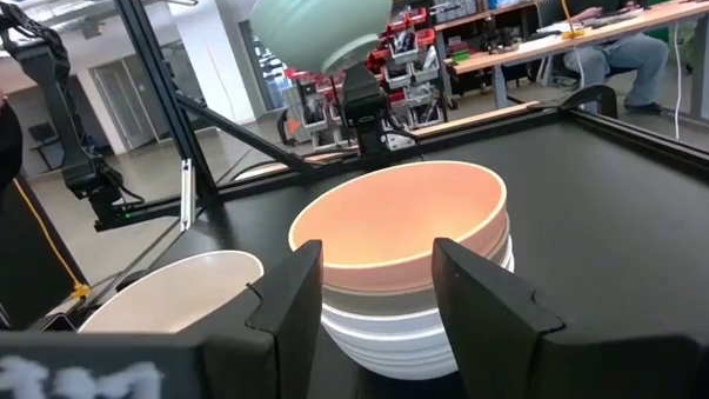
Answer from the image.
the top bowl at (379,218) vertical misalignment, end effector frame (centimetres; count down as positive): 8.8
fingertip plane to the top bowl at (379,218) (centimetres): 21.1
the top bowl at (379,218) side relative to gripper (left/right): right
